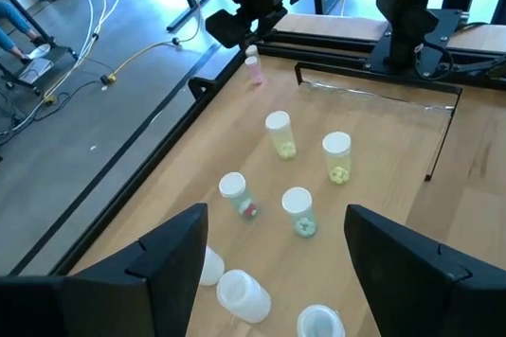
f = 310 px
in the frame, does the white cap at 231,186 sit left or right of the bottle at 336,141? -> left
Does the white cap at 231,186 have a width larger than 0.06m? -> No.
So the gripper opens to 0.011m. Is the bottle too wide for it? -> Yes.
